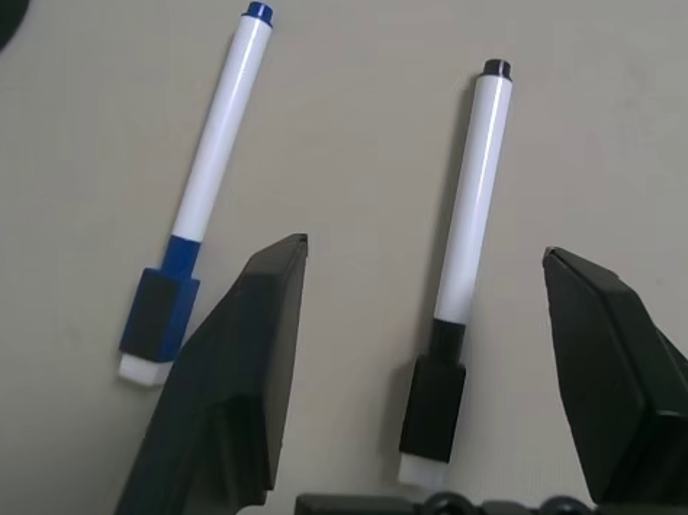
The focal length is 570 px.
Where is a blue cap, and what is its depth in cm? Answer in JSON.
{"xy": [259, 10], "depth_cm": 18.4}
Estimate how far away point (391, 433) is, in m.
0.169
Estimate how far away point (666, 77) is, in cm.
17.1
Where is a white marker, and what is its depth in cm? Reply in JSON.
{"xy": [427, 438], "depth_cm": 15.8}
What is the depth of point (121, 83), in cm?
19.7
